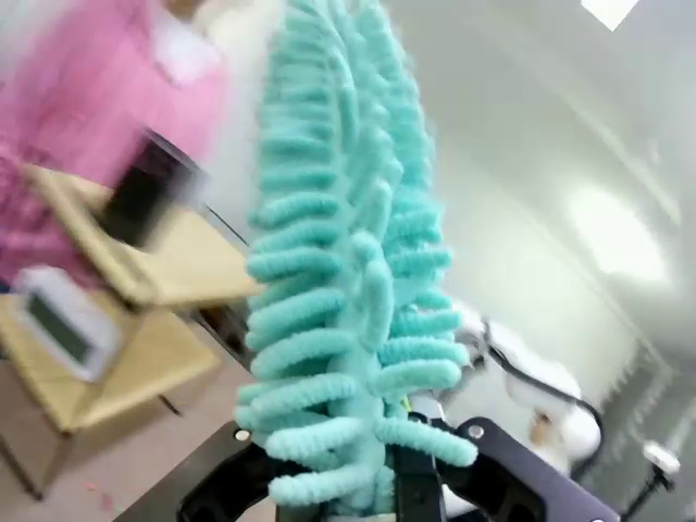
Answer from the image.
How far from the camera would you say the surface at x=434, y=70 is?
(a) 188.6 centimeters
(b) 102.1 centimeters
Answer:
a
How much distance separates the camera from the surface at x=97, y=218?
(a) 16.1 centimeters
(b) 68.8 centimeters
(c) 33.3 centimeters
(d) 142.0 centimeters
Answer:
c
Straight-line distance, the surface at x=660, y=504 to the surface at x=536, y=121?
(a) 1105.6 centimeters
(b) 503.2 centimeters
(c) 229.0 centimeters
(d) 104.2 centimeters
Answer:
c
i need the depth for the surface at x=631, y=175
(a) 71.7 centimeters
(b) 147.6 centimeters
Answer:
b
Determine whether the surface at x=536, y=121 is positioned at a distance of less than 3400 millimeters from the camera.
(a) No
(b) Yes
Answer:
b
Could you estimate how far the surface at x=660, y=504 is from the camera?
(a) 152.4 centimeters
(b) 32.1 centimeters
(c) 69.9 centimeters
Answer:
a
